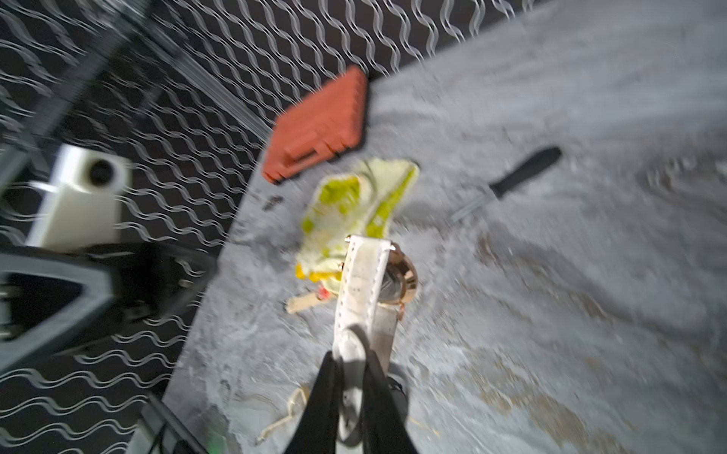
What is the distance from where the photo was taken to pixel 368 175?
43.9cm

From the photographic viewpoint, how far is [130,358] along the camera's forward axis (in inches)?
22.64

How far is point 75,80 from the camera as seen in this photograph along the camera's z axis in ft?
1.68

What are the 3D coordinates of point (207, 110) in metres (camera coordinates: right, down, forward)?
(-0.423, -0.304, 0.743)

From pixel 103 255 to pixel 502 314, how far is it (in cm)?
36.4

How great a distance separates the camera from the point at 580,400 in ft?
0.69

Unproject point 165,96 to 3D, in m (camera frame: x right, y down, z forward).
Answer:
(-0.484, -0.305, 0.659)

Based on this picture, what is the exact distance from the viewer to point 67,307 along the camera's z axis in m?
0.14

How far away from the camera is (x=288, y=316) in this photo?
0.44 metres

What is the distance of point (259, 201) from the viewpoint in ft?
2.21

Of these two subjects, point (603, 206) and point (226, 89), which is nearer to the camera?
point (603, 206)

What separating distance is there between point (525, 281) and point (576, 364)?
74mm

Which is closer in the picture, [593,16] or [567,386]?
[567,386]

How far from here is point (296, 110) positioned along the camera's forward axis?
0.63 m

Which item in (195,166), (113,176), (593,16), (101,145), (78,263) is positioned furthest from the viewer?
(195,166)

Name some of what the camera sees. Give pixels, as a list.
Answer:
- round rose-gold case (410, 279)

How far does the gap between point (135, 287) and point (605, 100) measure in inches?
20.45

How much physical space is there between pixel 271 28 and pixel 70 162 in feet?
1.75
